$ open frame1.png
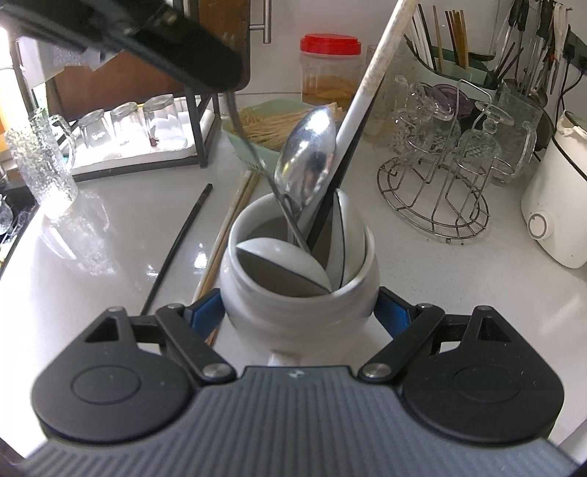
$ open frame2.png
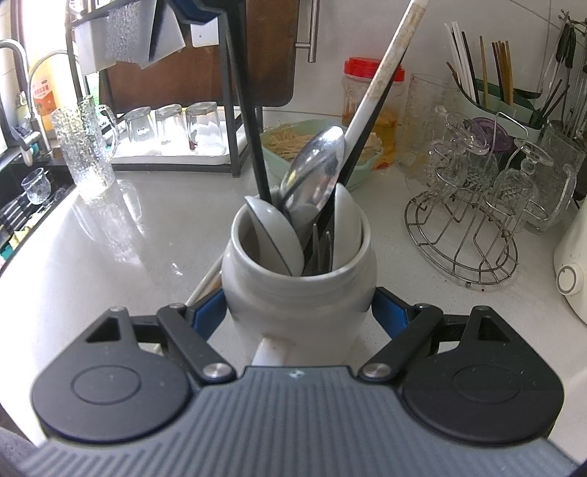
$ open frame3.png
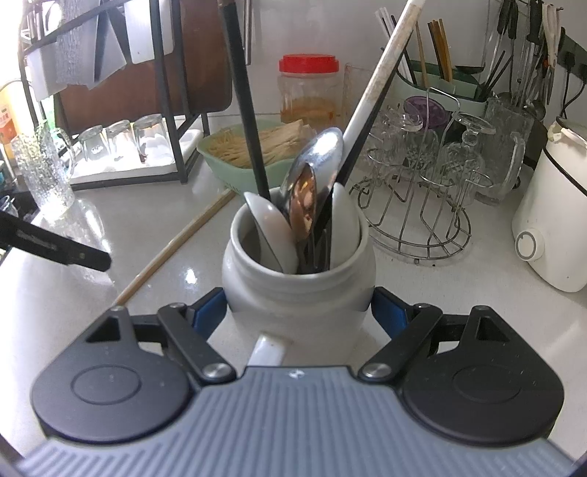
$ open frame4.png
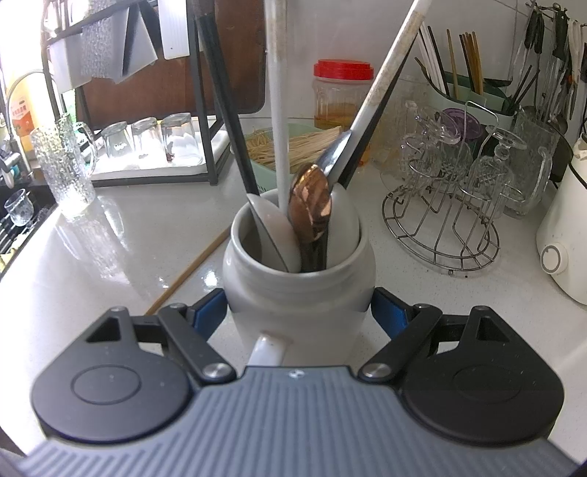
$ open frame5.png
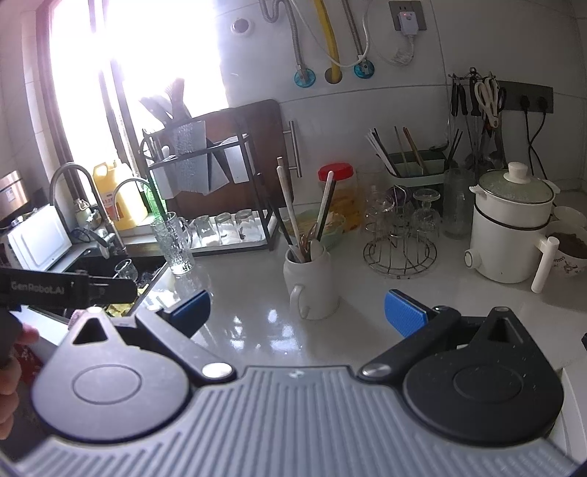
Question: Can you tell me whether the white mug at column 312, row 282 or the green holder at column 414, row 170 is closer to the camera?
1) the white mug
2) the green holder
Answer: 1

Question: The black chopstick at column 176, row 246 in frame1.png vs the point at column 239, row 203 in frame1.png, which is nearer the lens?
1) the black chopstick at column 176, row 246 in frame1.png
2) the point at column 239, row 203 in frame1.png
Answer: 1

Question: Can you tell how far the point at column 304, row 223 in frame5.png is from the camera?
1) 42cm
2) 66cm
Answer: 2

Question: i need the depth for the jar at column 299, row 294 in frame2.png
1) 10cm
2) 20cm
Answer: 1

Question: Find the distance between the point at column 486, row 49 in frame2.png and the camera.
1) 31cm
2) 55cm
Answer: 1

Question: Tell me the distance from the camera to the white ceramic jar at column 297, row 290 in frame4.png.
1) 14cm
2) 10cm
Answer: 2

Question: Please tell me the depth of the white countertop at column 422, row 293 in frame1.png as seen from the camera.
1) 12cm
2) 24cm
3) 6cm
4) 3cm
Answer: 2

